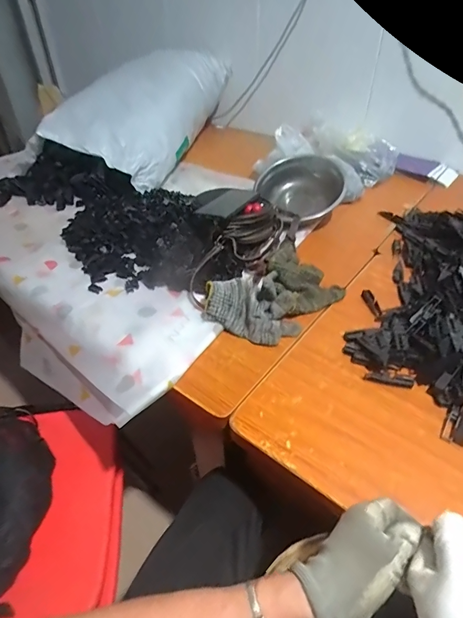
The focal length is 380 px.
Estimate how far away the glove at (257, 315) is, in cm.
62.1
